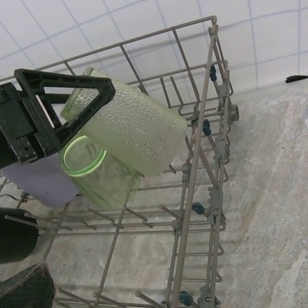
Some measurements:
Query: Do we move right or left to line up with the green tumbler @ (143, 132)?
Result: Left
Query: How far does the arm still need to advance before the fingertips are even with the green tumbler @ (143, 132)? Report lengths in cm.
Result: Approx. 20.2 cm
